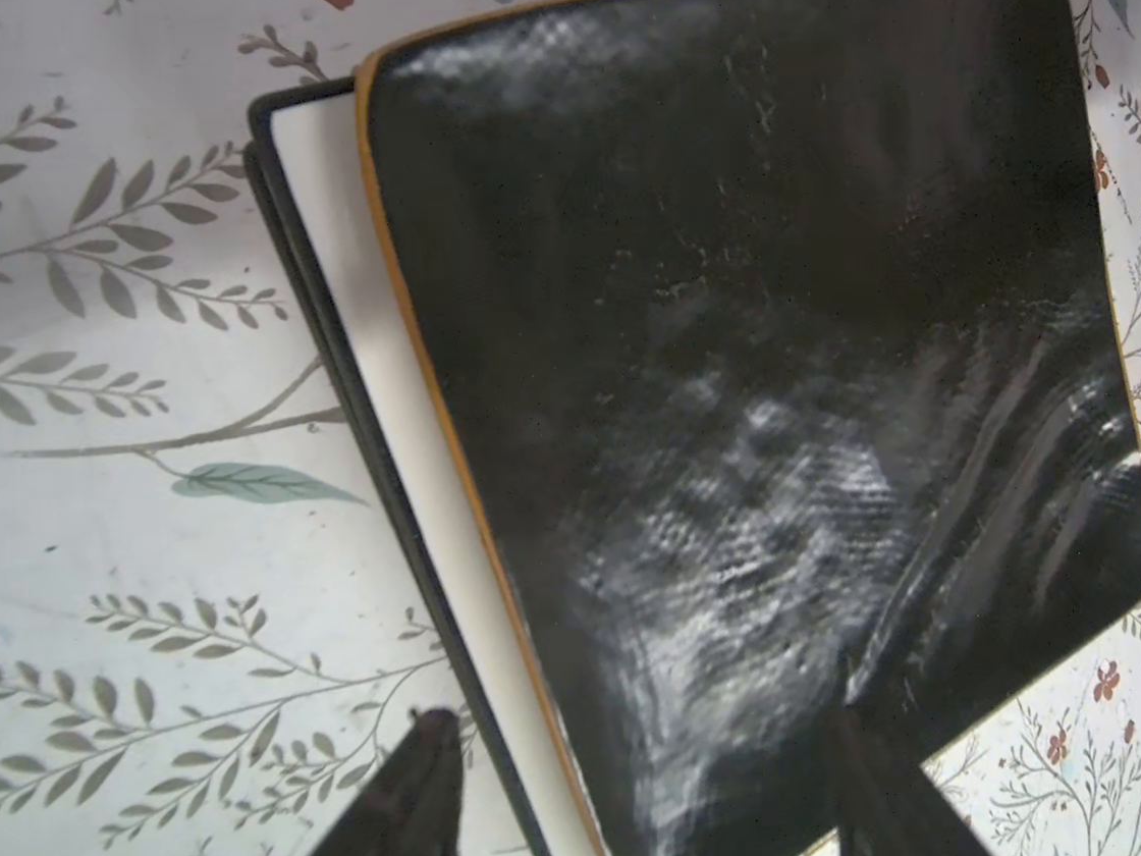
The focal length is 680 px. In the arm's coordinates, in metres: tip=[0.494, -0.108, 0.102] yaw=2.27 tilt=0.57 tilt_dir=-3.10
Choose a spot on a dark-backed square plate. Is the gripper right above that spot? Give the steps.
Dark-backed square plate: at (737, 210)
Going straight down, the gripper lands at: (556, 609)
Error right in the image ≈ 0.046 m
Error up in the image ≈ 0.081 m
Image right, in the arm's axes = (cos(yaw), sin(yaw)) = (cos(2.27), sin(2.27)) = (-0.644, 0.765)
Image up, in the arm's axes = (-sin(yaw), cos(yaw)) = (-0.765, -0.644)
Move = error right × image right + error up × image up = 0.046 × (-0.644, 0.765) + 0.081 × (-0.765, -0.644) = (-0.092, -0.017) m
Target = tip + move = (0.494, -0.108) + (-0.092, -0.017) = (0.402, -0.125) m
Distance to move = √((-0.092)² + (-0.017)²) = 0.094 m
Lined up (within 0.02 m)? 0.094 ≥ 0.02, so no
